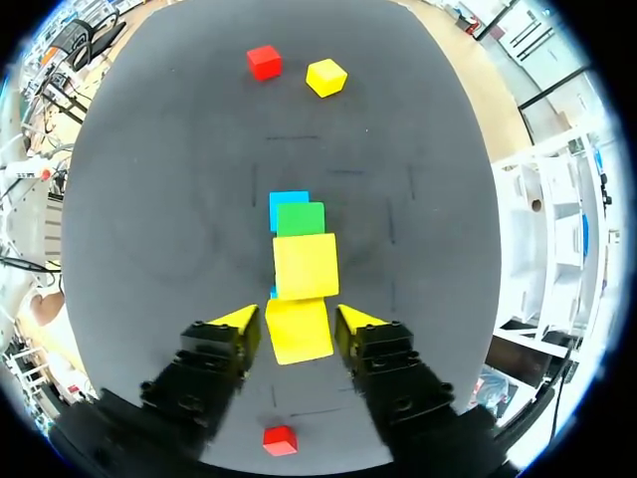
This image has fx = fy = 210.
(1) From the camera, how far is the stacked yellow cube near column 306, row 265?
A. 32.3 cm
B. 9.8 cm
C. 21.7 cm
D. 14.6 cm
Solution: B
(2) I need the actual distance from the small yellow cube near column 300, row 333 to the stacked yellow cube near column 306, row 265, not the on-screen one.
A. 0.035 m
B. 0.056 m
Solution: A
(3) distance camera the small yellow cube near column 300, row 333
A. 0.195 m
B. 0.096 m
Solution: B
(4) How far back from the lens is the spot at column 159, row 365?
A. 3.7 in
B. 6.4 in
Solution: B
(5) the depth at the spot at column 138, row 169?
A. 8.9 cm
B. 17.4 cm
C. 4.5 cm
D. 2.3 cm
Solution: B
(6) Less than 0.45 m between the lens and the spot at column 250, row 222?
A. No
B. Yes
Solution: B
